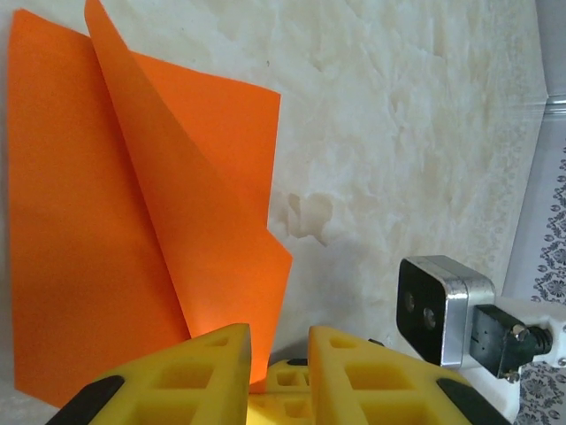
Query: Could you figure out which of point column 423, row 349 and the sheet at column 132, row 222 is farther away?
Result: point column 423, row 349
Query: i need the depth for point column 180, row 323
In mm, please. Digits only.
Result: 136
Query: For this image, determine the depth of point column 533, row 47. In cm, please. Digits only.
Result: 51.7
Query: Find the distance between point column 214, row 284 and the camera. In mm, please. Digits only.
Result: 126
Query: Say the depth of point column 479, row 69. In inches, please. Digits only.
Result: 13.9
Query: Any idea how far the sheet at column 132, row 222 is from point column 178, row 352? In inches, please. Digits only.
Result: 2.3
